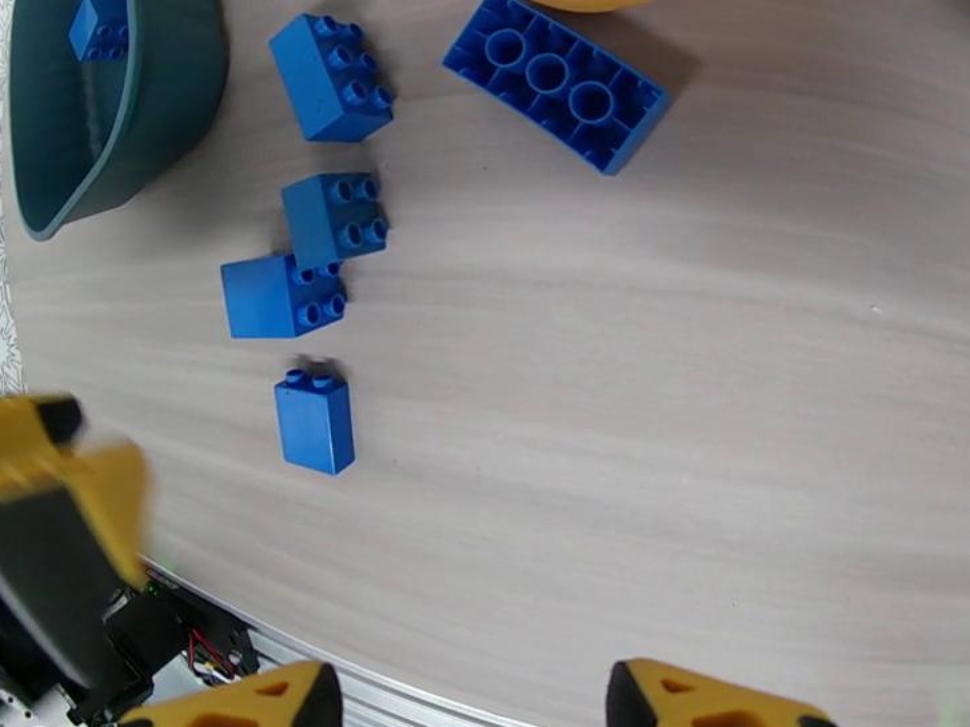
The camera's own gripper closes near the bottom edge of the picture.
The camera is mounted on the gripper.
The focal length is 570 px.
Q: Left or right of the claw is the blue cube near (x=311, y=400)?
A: left
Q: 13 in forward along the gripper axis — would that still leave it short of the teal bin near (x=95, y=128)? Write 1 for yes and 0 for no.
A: 0
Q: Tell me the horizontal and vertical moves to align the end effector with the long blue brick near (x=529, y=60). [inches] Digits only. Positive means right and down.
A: (0.5, -4.4)
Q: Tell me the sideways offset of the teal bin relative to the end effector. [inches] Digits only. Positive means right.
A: -9.7
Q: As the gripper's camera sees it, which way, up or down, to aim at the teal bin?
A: up
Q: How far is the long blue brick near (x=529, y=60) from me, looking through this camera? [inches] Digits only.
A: 5.6
